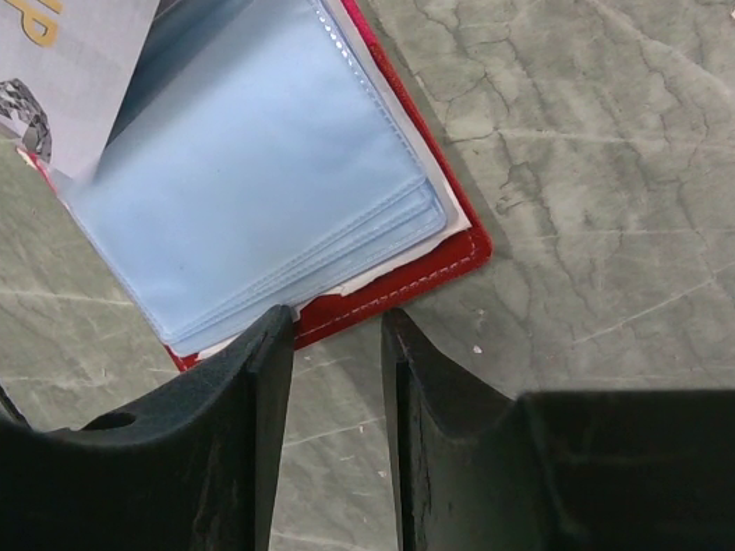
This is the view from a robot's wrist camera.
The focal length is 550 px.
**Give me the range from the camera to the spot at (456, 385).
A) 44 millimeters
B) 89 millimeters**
B

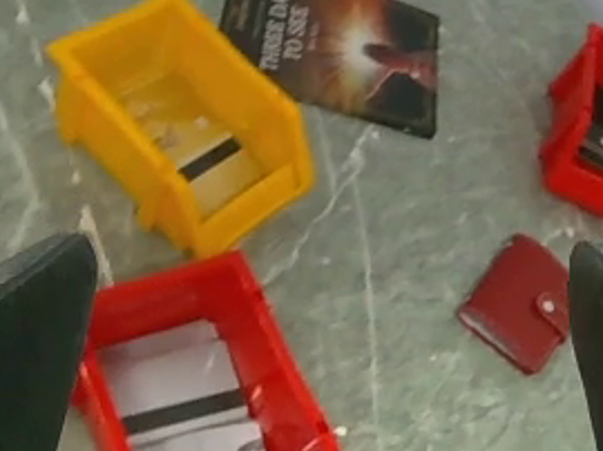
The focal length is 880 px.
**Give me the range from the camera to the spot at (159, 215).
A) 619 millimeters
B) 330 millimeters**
A

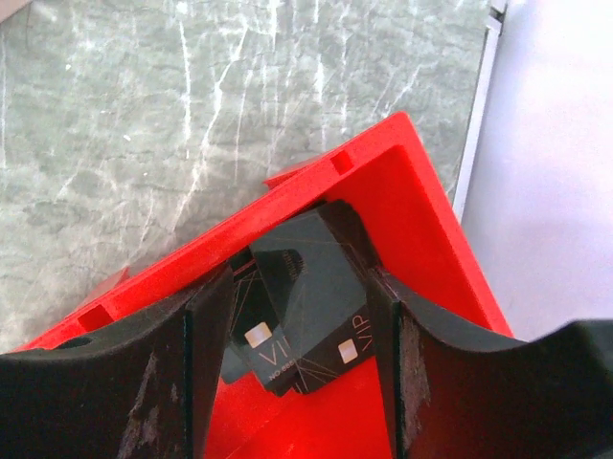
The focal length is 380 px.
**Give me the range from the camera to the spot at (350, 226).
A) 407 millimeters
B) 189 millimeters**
B

